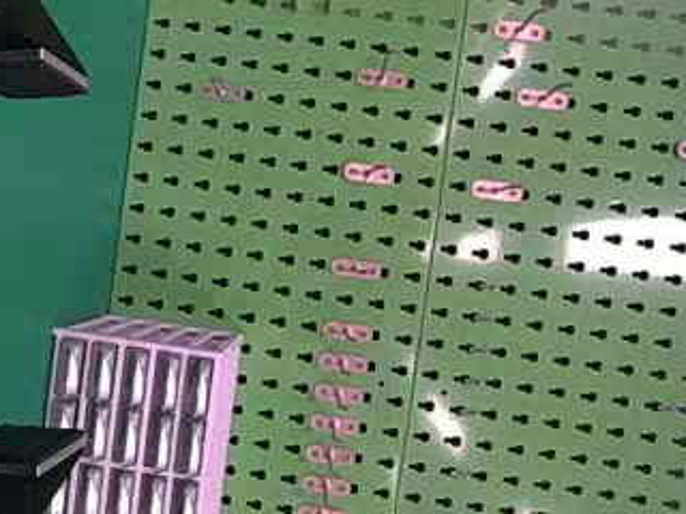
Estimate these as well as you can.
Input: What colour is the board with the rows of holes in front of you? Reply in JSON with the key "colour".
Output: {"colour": "green"}
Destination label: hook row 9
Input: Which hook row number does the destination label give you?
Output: Row 9
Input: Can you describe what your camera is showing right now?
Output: A perforated board with small pink hook plates and metal hooks on it stands behind a pinkish-purple unit of small compartments, with two black gripper fingers at the left edge.
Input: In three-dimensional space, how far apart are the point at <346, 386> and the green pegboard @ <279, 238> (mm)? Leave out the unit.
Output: 256
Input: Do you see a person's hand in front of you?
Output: No, none in view.
